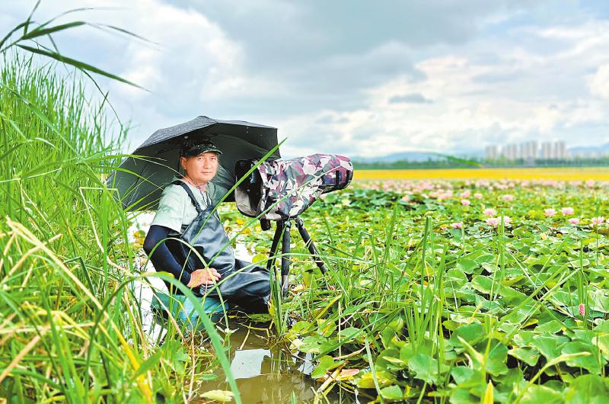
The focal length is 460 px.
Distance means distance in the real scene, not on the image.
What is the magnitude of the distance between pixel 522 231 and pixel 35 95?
2871 millimetres

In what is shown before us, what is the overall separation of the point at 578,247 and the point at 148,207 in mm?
2118

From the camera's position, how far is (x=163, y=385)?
1.09m

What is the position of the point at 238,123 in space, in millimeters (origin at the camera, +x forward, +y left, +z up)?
(1869, 266, 319)

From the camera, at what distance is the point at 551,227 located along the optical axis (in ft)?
9.74

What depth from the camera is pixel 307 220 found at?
4.43 metres

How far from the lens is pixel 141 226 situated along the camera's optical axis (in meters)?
4.39

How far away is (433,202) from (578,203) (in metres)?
1.43

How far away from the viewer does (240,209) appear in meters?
1.95

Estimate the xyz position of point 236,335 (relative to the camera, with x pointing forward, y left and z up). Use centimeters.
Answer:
(187, 28, -54)

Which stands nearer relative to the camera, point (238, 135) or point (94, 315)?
point (94, 315)

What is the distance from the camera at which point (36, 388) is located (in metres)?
0.98

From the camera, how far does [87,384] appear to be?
92 centimetres

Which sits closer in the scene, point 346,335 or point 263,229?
point 346,335

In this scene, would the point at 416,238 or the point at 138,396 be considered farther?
the point at 416,238

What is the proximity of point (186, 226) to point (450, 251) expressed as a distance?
4.65 feet

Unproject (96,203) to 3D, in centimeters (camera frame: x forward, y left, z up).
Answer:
(176, 79, -1)

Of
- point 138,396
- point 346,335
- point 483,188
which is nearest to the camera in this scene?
point 138,396

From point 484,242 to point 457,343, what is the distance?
1329 mm

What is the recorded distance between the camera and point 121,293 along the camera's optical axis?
44.1 inches

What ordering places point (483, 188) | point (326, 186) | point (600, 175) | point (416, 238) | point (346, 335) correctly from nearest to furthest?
point (346, 335)
point (326, 186)
point (416, 238)
point (483, 188)
point (600, 175)

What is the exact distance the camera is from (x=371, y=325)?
162 centimetres

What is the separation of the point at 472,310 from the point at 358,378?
48 centimetres
